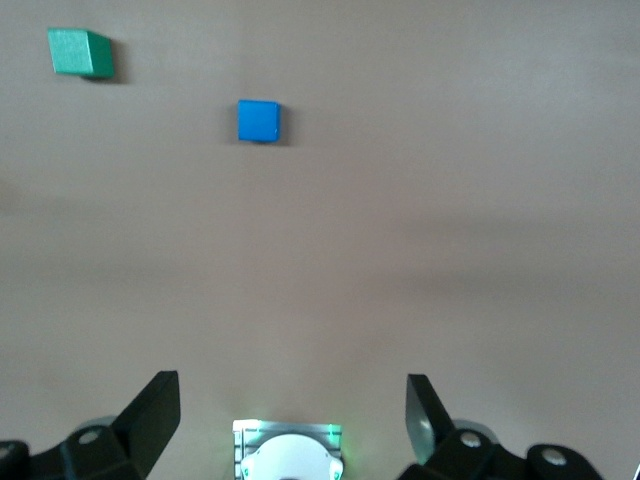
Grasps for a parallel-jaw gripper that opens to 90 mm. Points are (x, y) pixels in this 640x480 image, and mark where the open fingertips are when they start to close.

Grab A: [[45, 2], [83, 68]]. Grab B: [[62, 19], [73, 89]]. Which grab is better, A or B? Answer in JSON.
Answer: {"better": "B", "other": "finger_hits_object"}

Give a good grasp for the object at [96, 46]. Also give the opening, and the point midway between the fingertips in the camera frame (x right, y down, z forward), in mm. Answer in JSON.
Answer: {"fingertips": [[64, 24], [103, 86]], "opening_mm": 80, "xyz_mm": [-304, -237, 490]}

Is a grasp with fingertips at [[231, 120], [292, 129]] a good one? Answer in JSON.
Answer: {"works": true}

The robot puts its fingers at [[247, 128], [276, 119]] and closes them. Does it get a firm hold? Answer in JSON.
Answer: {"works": false, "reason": "too_narrow"}

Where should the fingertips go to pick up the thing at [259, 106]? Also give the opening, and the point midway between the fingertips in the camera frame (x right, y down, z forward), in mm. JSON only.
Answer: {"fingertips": [[235, 120], [288, 121]], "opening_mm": 71, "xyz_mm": [-80, -160, 512]}

